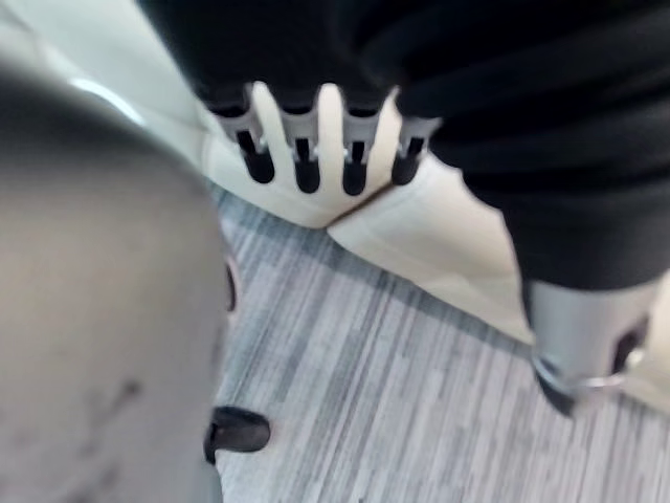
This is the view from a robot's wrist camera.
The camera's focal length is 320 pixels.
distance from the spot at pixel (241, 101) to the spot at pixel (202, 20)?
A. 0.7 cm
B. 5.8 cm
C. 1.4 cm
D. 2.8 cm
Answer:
B
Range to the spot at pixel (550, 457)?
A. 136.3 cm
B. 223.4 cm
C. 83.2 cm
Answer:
C
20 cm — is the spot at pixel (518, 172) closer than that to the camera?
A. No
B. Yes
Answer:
B
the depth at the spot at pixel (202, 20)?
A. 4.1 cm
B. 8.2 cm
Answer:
B
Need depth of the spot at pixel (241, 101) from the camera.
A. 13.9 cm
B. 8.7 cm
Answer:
A
